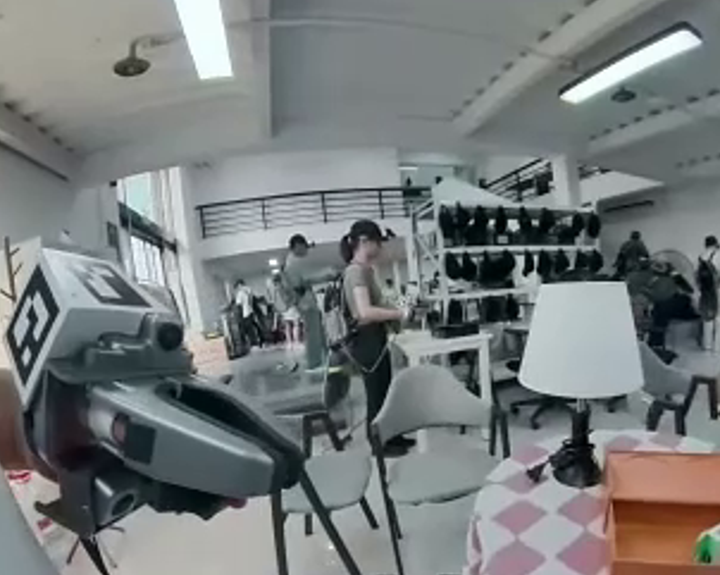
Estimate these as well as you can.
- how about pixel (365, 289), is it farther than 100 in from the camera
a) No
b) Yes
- a) No
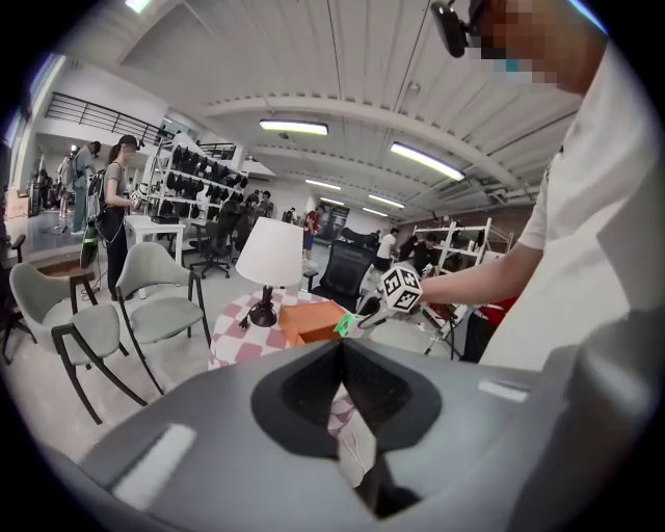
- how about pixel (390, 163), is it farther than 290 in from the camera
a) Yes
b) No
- b) No
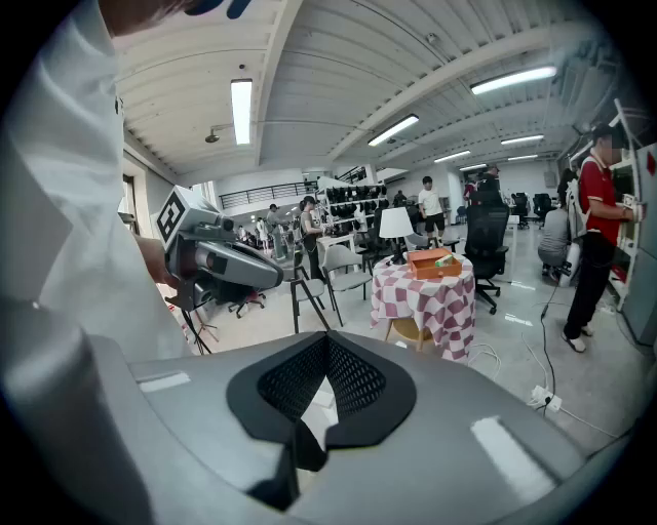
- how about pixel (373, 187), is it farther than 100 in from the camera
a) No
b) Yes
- b) Yes
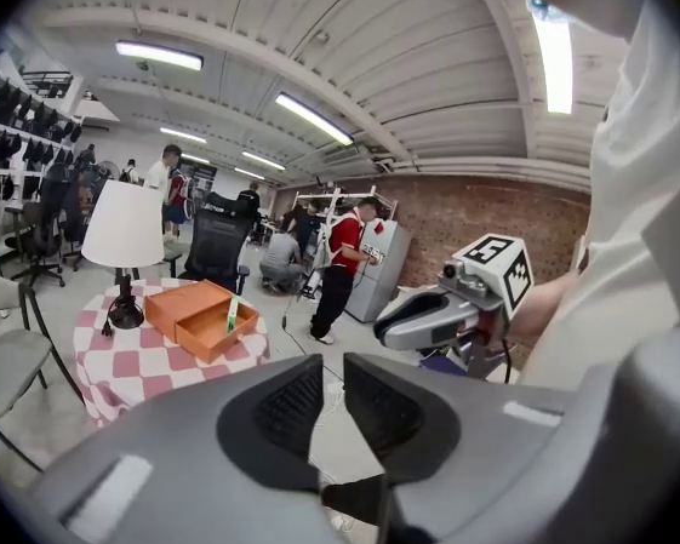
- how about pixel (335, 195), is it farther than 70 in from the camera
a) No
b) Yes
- b) Yes
